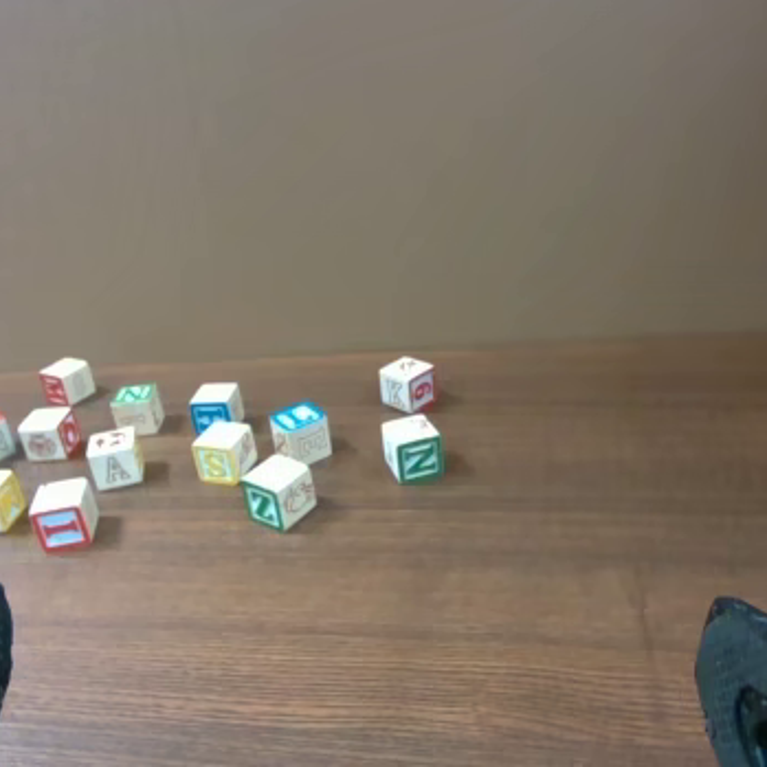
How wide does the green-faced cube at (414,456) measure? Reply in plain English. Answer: A grasp on the green-faced cube at (414,456) requires a jaw opening of about 3.6cm.
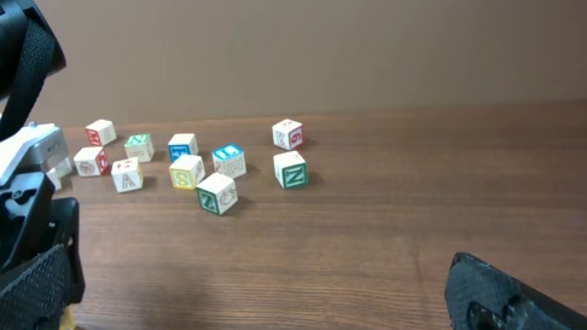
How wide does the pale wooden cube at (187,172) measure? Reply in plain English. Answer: A grasp on the pale wooden cube at (187,172) requires a jaw opening of about 4.1cm.
